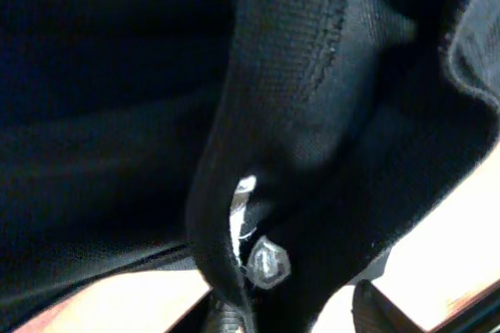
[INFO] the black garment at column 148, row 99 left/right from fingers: 4.0 cm to the left
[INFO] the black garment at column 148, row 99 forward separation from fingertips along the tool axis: 2.1 cm
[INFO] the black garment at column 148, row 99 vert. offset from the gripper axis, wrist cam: 5.3 cm up
